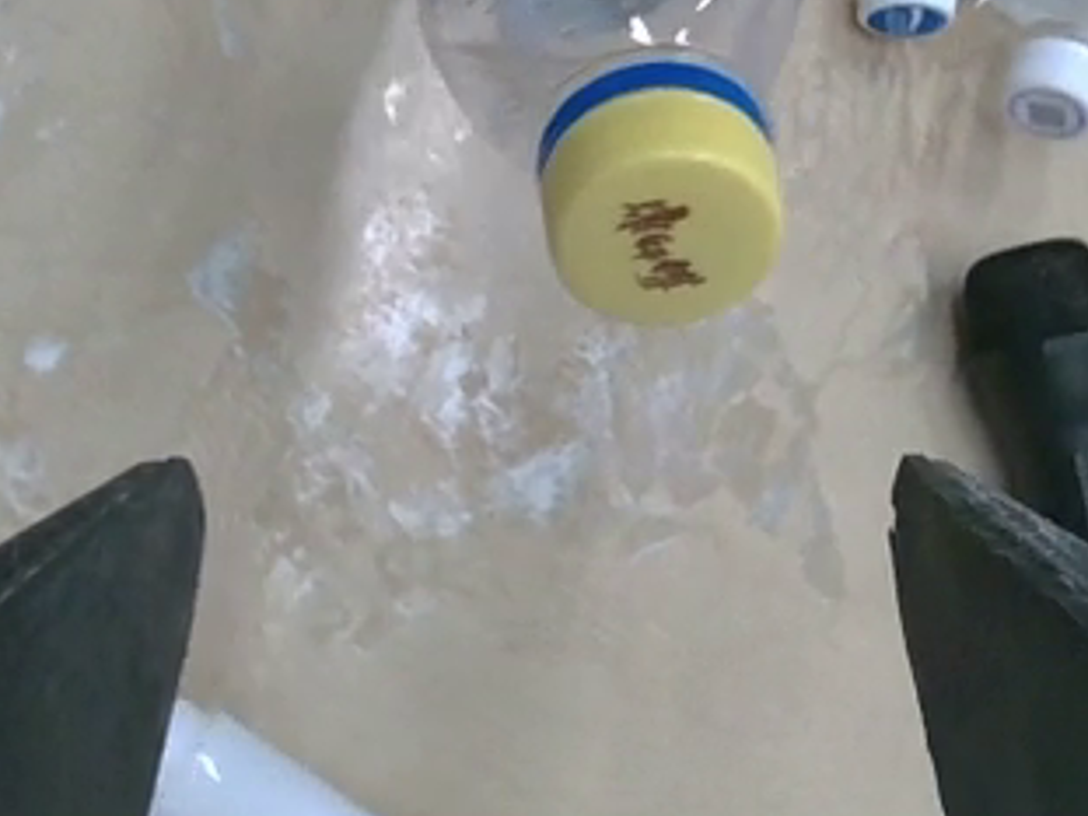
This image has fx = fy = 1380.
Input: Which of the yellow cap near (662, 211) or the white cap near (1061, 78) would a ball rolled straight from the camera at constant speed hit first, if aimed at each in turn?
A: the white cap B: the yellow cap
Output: B
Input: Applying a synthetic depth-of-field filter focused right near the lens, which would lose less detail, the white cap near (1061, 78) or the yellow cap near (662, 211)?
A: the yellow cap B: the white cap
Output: A
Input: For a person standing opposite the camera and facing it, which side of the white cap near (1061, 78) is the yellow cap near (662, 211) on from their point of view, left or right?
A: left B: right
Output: B
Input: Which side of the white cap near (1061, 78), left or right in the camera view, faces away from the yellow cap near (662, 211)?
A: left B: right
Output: B
